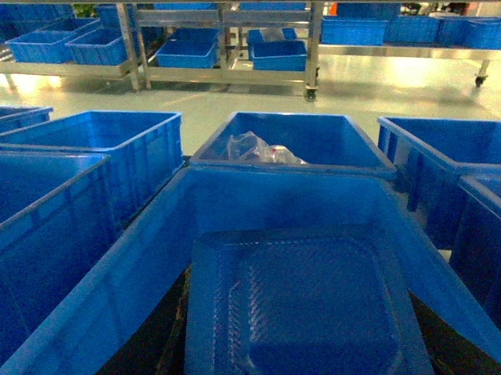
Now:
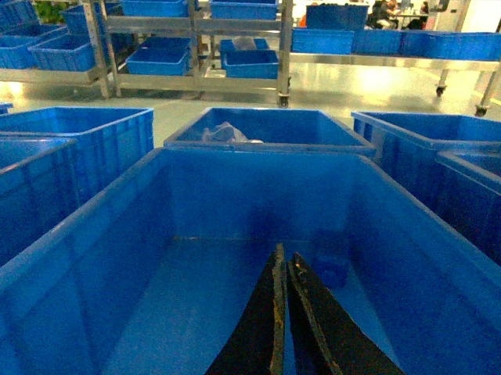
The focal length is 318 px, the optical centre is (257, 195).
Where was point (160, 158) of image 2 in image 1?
[186, 178]
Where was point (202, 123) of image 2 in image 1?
[227, 131]
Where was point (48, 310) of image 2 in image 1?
[91, 342]
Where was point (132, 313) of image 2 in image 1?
hidden
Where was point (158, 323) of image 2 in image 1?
hidden
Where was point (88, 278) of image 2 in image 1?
[122, 307]
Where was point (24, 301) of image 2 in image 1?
[72, 339]
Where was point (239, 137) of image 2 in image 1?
[262, 146]
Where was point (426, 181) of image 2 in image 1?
[447, 203]
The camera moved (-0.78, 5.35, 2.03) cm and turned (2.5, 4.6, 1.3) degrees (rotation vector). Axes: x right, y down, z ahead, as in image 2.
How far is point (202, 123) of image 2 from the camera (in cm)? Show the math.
Match in image 1: (227, 131)
Lens distortion: small
Without the rotation = (227, 131) rotated by (-2.5, -4.6, -1.3) degrees = (200, 146)
Disparity in y = 146 - 123 = 23 px
Pixels from centre = 146 - 195 = -49 px
Depth = (focal length × move down - pixels from centre × move ahead) / disparity = (318 × 5.35 - (-49) × 2.03) / 23 = (1701.3 - (-99.47)) / 23 = 1800.77 / 23 = 78.3 cm
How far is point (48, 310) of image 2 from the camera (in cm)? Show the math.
Match in image 1: (91, 342)
Lens distortion: small
Without the rotation = (91, 342) rotated by (-2.5, -4.6, -1.3) degrees = (57, 371)
Disparity in y = 371 - 310 = 61 px
Pixels from centre = 371 - 195 = 176 px
Depth = (focal length × move down - pixels from centre × move ahead) / disparity = (318 × 5.35 - 176 × 2.03) / 61 = (1701.3 - 357.28) / 61 = 1344.02 / 61 = 22.0 cm
